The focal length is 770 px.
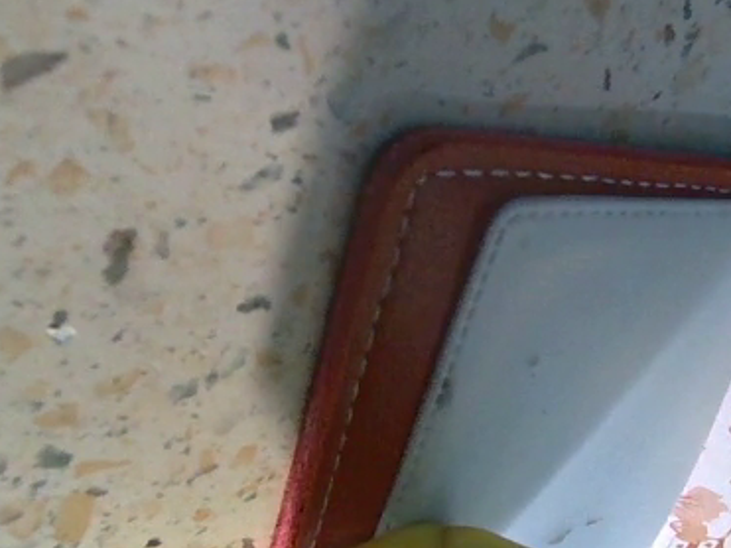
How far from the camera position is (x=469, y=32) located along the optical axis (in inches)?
2.46

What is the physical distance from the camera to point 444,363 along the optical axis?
76 millimetres

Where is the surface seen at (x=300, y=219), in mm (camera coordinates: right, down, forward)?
(-5, -4, 63)

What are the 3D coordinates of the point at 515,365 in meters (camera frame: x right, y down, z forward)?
(0.016, 0.010, 0.081)

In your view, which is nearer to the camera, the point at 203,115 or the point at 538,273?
the point at 203,115

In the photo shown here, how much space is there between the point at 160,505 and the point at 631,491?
0.074 metres

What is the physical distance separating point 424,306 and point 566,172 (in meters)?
0.019

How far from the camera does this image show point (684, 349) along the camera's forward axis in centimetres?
10.2

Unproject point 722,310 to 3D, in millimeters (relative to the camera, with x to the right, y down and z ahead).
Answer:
(50, 5, 104)

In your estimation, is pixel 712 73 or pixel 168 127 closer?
pixel 168 127

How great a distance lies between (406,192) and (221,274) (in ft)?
0.054

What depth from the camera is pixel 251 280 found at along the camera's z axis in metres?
0.063

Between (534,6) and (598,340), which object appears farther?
(598,340)

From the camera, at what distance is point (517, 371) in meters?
0.082

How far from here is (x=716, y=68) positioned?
8.4cm

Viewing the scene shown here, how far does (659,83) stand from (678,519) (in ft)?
0.275

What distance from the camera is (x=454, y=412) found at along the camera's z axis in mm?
80

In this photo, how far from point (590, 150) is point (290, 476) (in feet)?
0.146

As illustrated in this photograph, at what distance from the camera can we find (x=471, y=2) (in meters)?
0.061

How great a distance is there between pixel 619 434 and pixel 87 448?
0.070 metres

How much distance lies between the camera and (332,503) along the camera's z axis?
8.0 centimetres
